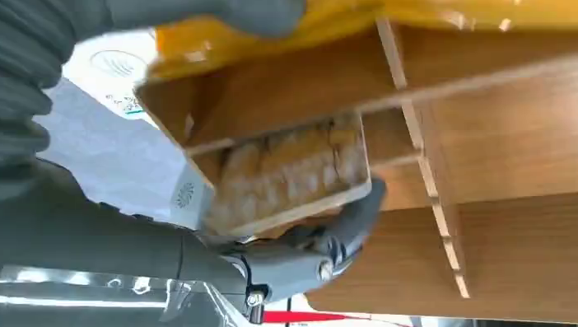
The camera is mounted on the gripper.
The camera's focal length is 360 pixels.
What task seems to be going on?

Moving a box at a wooden shelf

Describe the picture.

A grey robotic hand holds a blurry tan and white box beside wooden shelves, with a shiny yellow-orange item and another grey robot part near the top.

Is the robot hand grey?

Yes, the robot hand is grey.

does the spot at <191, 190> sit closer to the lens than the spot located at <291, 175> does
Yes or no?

no

